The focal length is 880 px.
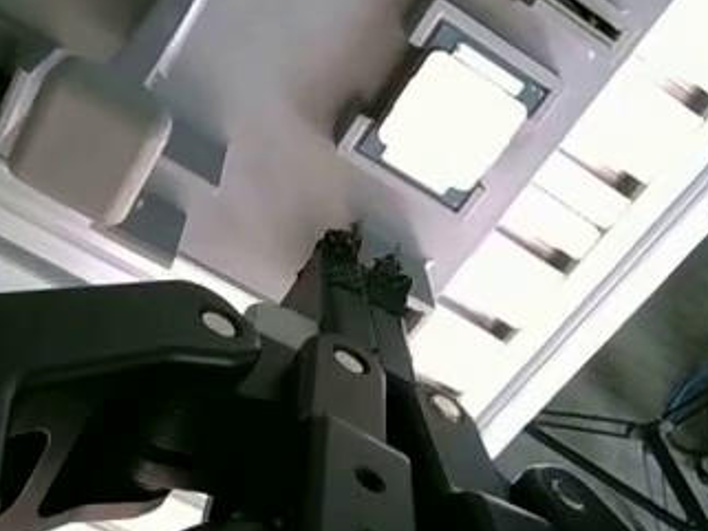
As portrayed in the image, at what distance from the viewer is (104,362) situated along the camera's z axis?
0.094 metres

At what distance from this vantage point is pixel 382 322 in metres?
0.157

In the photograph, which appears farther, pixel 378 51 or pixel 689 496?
pixel 689 496

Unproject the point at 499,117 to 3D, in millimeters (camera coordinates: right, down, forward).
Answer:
(51, -52, 326)

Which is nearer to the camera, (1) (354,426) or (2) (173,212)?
(1) (354,426)

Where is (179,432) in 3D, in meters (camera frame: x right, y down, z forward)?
(-0.022, 0.021, 0.107)

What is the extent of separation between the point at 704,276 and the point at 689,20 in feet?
3.678

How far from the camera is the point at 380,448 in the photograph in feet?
0.326

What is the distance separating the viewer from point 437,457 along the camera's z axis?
0.113 meters

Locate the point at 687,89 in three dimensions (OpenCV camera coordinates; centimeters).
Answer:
(12.5, -6.6, 35.1)

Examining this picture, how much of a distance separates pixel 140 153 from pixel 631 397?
1.399 m

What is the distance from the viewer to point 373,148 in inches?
13.08

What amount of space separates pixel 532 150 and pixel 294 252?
101 millimetres

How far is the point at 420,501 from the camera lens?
0.109m

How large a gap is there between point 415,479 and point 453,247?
0.842 feet

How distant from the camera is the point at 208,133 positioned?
0.338 m

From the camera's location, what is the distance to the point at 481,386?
40.5 cm

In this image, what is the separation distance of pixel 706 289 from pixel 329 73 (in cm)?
119.5

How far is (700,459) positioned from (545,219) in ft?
4.111

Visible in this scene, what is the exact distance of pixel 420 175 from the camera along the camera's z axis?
336 millimetres

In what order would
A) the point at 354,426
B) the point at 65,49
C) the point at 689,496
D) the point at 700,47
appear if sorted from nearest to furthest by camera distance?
the point at 354,426, the point at 65,49, the point at 700,47, the point at 689,496

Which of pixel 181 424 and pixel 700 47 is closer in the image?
pixel 181 424

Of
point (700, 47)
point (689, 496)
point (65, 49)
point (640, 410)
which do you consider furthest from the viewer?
point (640, 410)
